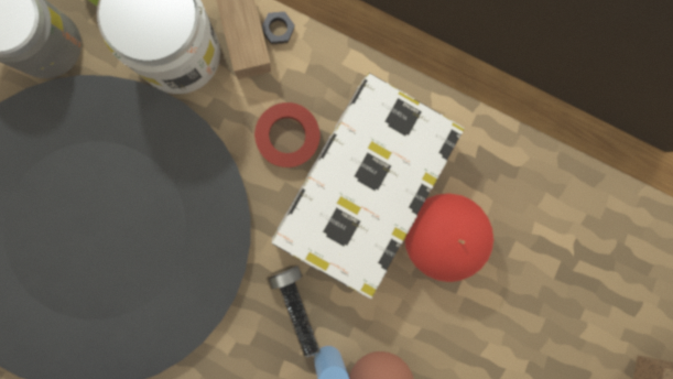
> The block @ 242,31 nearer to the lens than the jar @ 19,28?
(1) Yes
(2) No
2
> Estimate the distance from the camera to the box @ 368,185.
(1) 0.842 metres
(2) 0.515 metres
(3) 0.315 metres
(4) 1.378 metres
2
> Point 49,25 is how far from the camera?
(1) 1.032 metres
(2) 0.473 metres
2
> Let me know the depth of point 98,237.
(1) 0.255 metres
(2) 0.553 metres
2
